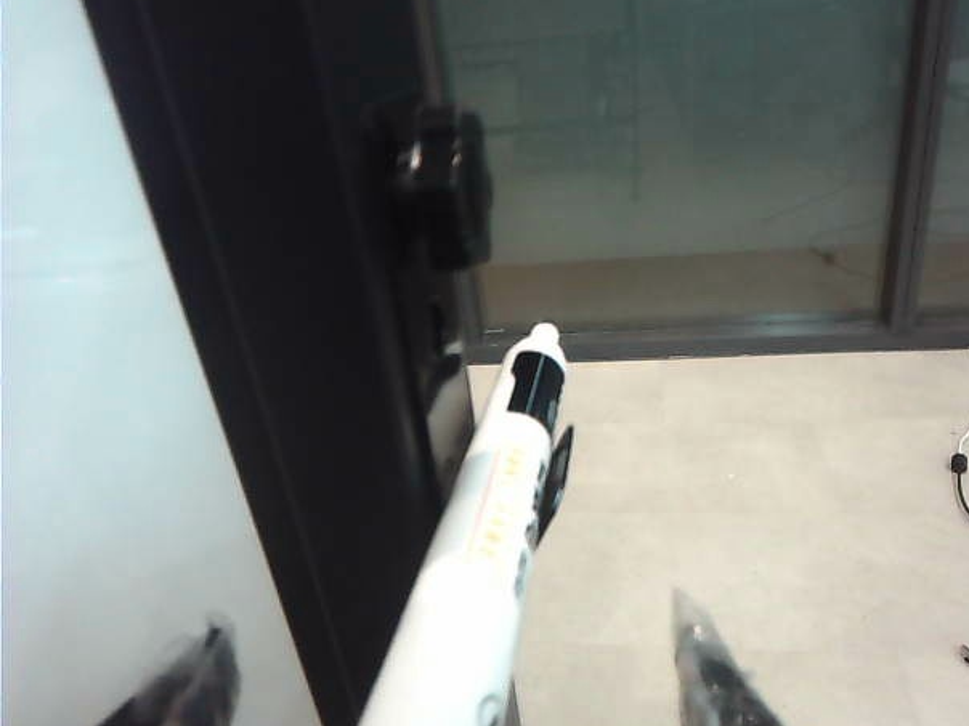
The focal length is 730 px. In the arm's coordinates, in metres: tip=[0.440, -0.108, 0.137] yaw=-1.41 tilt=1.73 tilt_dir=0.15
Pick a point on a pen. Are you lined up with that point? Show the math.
Pen: pixel (490, 569)
Where the gripper would land if lowered straight down: (454, 640)
Offset right in the picture ~ 0.006 m
Offset up in the picture ~ 0.003 m
Picture right, in the arm's axes = (cos(yaw), sin(yaw)) = (cos(-1.41), sin(-1.41)) = (0.160, -0.987)
Picture up, in the arm's axes = (-sin(yaw), cos(yaw)) = (0.987, 0.160)
Move = offset right * picture right + offset up * picture up = 0.006 * (0.160, -0.987) + 0.003 * (0.987, 0.160) = (0.004, -0.005) m
New position = tip + move = (0.440, -0.108) + (0.004, -0.005) = (0.444, -0.113) m
Distance to move = sqrt(0.004**2 + (-0.005)**2) = 0.006 m
Lined up (within 0.02 m)? 0.006 < 0.02, so yes
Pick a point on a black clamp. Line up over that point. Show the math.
Black clamp: pixel (435, 173)
Where the gripper would land if lowered straight down: (454, 640)
Offset right in the picture ~ 0.002 m
Offset up in the picture ~ 0.020 m
Picture right, in the arm's axes = (cos(yaw), sin(yaw)) = (cos(-1.41), sin(-1.41)) = (0.160, -0.987)
Picture up, in the arm's axes = (-sin(yaw), cos(yaw)) = (0.987, 0.160)
Move = offset right * picture right + offset up * picture up = 0.002 * (0.160, -0.987) + 0.020 * (0.987, 0.160) = (0.020, 0.001) m
New position = tip + move = (0.440, -0.108) + (0.020, 0.001) = (0.460, -0.107) m
Distance to move = sqrt(0.020**2 + 0.001**2) = 0.02002 m
Already lined up (within 0.02 m)? 0.02002 >= 0.02, so no
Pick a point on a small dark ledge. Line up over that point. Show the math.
Small dark ledge: pixel (557, 476)
Where the gripper would land if lowered straight down: (454, 640)
Offset right in the picture ~ 0.014 m
Offset up in the picture ~ 0.032 m
Picture right, in the arm's axes = (cos(yaw), sin(yaw)) = (cos(-1.41), sin(-1.41)) = (0.160, -0.987)
Picture up, in the arm's axes = (-sin(yaw), cos(yaw)) = (0.987, 0.160)
Move = offset right * picture right + offset up * picture up = 0.014 * (0.160, -0.987) + 0.032 * (0.987, 0.160) = (0.034, -0.009) m
New position = tip + move = (0.440, -0.108) + (0.034, -0.009) = (0.474, -0.117) m
Distance to move = sqrt(0.034**2 + (-0.009)**2) = 0.035 m
Already lined up (within 0.02 m)? 0.035 >= 0.02, so no
